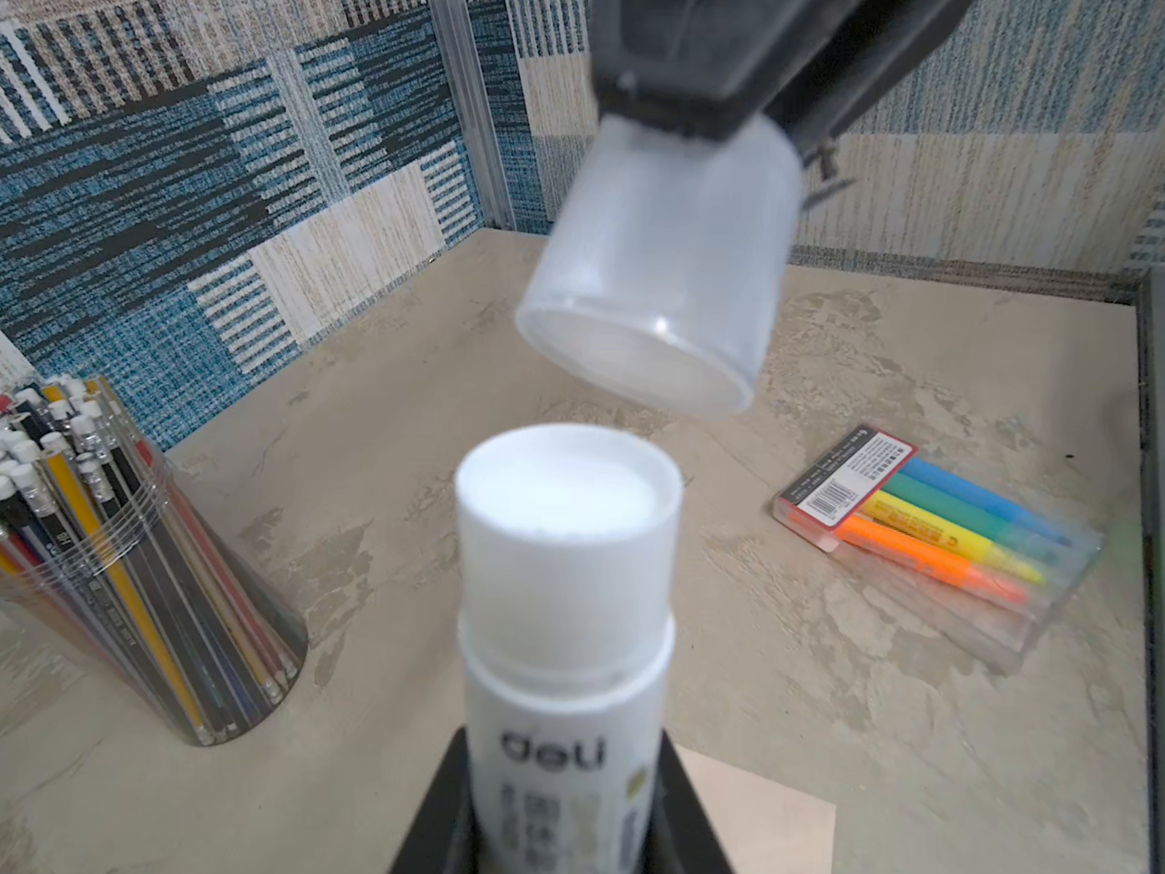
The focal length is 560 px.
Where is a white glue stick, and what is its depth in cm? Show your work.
Pixel: (570, 494)
Opposite edges: (465, 689), (663, 689)
Size in pixels = 663 - 465 = 198 px
Real size: about 2.1 cm
Depth = focal length * real size / size in pixels = 560 * 2.1 / 198 = 5.9 cm
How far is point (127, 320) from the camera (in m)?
0.530
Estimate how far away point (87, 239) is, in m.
0.494
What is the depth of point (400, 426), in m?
0.502
